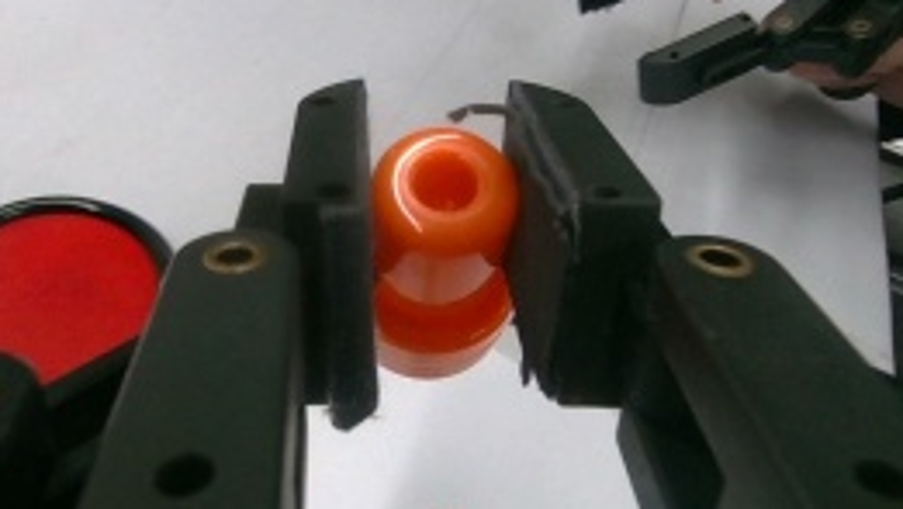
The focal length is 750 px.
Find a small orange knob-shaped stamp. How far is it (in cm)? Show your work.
Position in the image: (441, 174)
Edge pixels: (444, 129), (444, 375)
Size in pixels = 375 - 129 = 246 px
Physical size ~ 3.6 cm
Distance = focal length * physical size / size in pixels = 750 * 3.6 / 246 = 11.0 cm
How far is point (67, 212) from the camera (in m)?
0.22
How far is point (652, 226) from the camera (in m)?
0.08
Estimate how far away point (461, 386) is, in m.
0.22
